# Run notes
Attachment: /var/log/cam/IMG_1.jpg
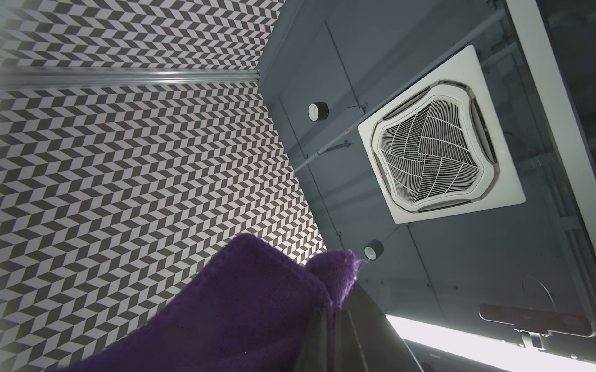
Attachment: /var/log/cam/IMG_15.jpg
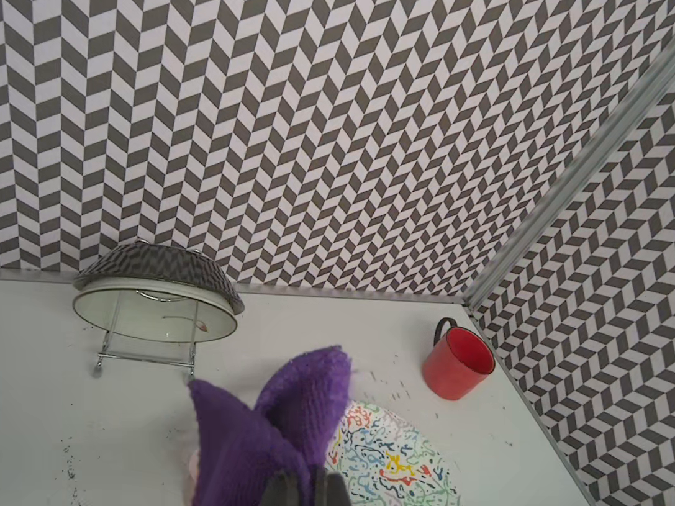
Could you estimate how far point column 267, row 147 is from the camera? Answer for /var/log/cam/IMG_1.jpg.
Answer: 0.830 meters
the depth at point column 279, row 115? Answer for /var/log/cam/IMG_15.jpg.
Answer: 0.530 meters
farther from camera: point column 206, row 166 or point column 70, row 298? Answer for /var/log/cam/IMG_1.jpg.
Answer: Point column 206, row 166
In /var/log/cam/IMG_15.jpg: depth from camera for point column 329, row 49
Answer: 0.499 meters
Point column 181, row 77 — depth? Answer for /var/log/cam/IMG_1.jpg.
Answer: 0.686 meters
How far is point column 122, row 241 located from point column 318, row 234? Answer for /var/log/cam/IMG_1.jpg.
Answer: 0.637 meters
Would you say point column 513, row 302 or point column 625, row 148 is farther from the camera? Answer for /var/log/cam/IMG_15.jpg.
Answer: Point column 513, row 302
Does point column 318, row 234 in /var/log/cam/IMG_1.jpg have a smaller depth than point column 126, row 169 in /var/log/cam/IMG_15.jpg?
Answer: Nope
